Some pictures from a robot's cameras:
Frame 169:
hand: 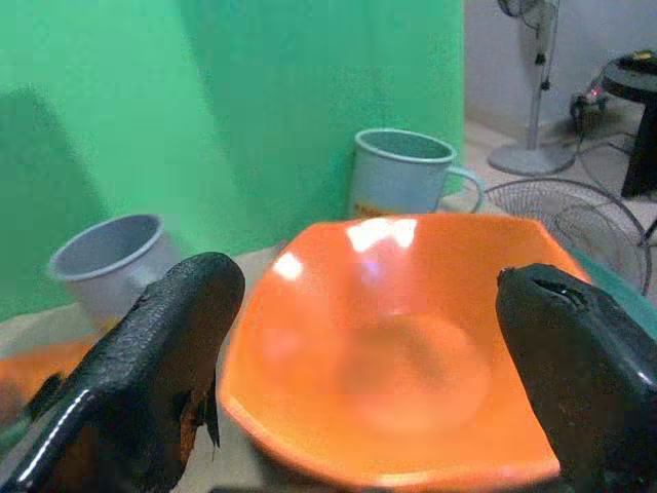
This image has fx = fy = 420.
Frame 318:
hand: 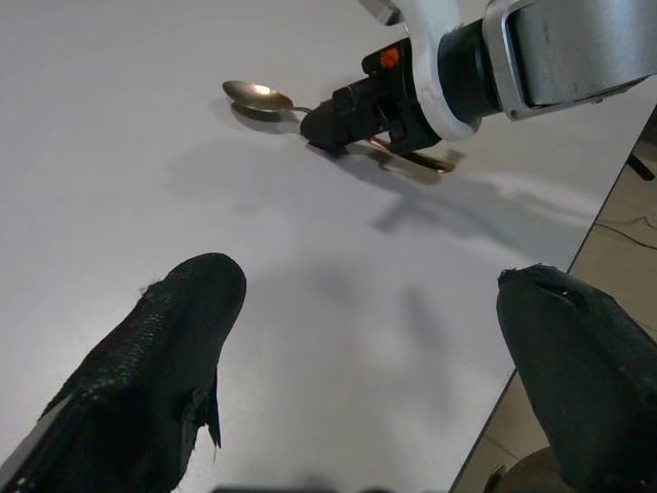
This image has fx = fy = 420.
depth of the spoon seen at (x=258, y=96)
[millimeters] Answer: The estimated depth of the spoon seen at (x=258, y=96) from the camera is 308 mm.
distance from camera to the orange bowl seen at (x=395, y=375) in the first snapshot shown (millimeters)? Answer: The range from the camera to the orange bowl seen at (x=395, y=375) in the first snapshot shown is 254 mm.
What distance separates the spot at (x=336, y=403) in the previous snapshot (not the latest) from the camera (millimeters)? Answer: The z-distance from the camera to the spot at (x=336, y=403) in the previous snapshot (not the latest) is 232 mm.
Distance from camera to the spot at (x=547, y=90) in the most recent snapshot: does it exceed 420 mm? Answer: no
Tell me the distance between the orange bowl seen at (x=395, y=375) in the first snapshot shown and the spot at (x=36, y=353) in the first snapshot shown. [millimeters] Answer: The 3D distance between the orange bowl seen at (x=395, y=375) in the first snapshot shown and the spot at (x=36, y=353) in the first snapshot shown comes to 280 mm.
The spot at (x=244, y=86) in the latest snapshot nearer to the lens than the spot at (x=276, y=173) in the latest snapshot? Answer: no
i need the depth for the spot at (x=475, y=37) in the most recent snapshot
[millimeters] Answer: The camera sees the spot at (x=475, y=37) in the most recent snapshot at a depth of 187 mm.
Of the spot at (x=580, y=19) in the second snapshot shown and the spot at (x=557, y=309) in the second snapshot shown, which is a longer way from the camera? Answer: Of the spot at (x=580, y=19) in the second snapshot shown and the spot at (x=557, y=309) in the second snapshot shown, the one with the larger depth is the spot at (x=580, y=19) in the second snapshot shown.
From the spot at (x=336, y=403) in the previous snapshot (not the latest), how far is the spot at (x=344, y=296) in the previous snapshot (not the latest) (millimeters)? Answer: Between the spot at (x=336, y=403) in the previous snapshot (not the latest) and the spot at (x=344, y=296) in the previous snapshot (not the latest), the distance is 75 mm.
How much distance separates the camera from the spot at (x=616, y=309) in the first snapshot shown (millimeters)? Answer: The camera's distance to the spot at (x=616, y=309) in the first snapshot shown comes out to 70 mm.
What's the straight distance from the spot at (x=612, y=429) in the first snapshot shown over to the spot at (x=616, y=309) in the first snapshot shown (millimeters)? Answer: A string stretched from the spot at (x=612, y=429) in the first snapshot shown to the spot at (x=616, y=309) in the first snapshot shown would measure 19 mm.
